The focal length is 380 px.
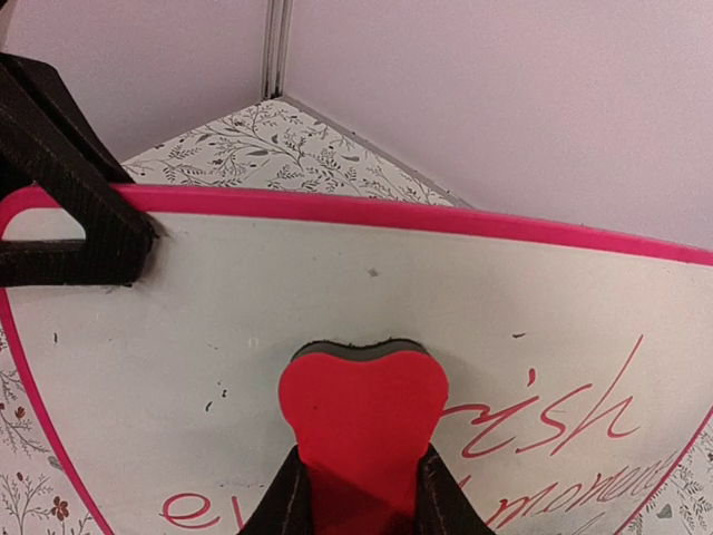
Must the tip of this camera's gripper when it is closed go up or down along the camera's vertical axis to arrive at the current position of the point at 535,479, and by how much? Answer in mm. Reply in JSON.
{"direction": "down", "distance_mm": 43}

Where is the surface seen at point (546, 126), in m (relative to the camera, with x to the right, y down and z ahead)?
(0.231, -0.171, 0.407)

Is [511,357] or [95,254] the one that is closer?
[95,254]

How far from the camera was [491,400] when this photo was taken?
113 mm

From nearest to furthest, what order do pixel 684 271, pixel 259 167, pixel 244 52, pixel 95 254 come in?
pixel 95 254 < pixel 684 271 < pixel 259 167 < pixel 244 52

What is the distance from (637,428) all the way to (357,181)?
17.47 inches

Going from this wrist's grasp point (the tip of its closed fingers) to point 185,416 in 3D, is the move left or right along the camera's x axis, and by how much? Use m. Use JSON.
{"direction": "left", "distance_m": 0.055}

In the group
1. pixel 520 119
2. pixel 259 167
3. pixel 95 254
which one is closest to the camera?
pixel 95 254

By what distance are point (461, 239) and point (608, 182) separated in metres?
0.419

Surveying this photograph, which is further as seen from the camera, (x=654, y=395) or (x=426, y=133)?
(x=426, y=133)

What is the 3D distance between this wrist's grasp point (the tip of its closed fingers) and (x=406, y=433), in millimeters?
22

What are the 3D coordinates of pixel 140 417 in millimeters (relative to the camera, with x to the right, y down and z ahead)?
(-70, 49, 102)

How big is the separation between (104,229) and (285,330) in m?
0.051

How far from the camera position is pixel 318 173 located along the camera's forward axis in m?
0.507

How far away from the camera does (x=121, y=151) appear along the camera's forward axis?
1.628ft

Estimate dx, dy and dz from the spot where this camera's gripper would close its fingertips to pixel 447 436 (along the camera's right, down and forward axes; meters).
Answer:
(0.029, 0.006, 0.025)

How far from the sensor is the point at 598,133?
1.199ft

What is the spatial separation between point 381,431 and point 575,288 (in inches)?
2.72

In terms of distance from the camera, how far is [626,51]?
294mm

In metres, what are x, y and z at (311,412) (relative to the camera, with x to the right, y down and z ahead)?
(-0.010, 0.033, 0.080)

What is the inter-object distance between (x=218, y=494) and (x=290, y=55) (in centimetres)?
67.6

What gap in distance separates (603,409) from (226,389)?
0.464 ft

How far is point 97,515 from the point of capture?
0.397 ft

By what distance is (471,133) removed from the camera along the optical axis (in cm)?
48.0

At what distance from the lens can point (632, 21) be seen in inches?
10.66

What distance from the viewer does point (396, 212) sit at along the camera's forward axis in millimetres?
86
